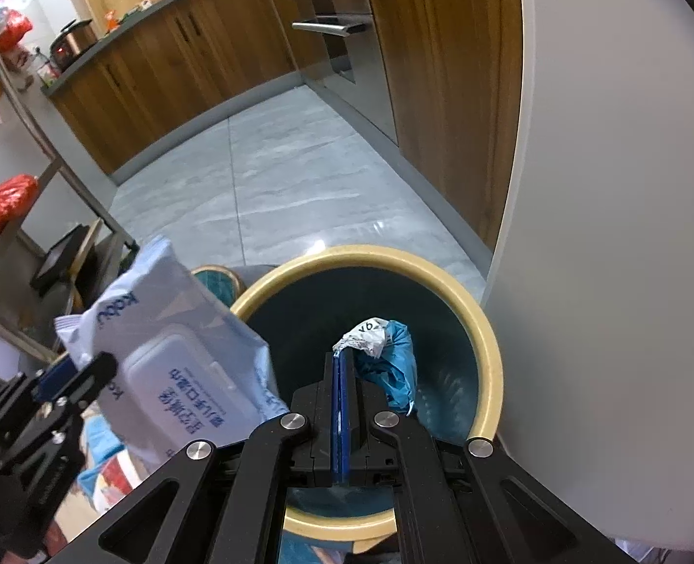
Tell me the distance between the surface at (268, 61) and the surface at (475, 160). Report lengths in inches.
About 52.7in.

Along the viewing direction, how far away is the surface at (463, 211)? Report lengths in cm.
About 47.5cm.

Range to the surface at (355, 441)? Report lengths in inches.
About 2.9in.

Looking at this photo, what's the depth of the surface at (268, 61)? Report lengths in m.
About 1.162m.

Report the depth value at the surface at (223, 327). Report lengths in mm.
About 180mm.

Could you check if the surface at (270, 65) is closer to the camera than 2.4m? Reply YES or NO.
YES.

